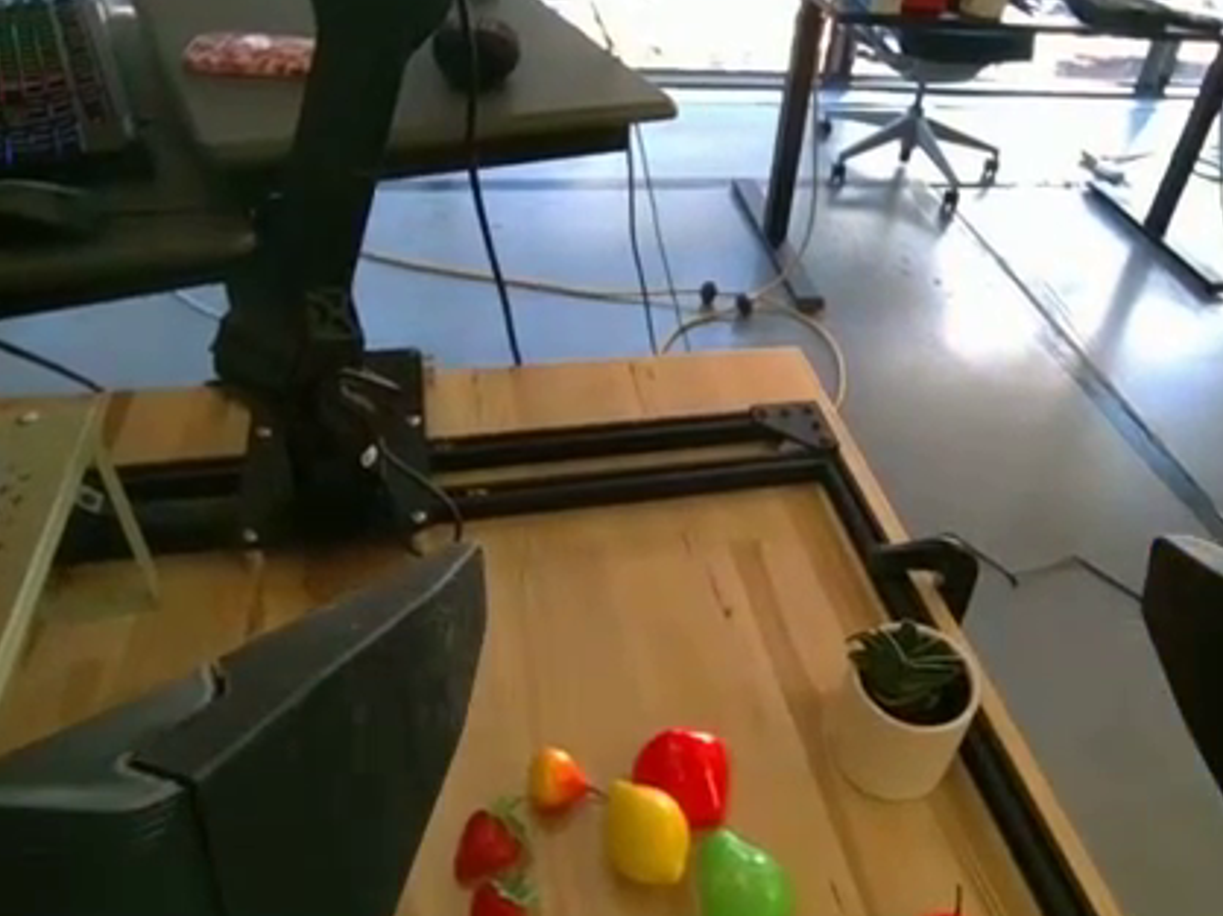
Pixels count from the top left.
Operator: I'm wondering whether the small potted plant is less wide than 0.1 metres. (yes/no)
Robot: yes
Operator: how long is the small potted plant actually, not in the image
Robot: 0.101 metres
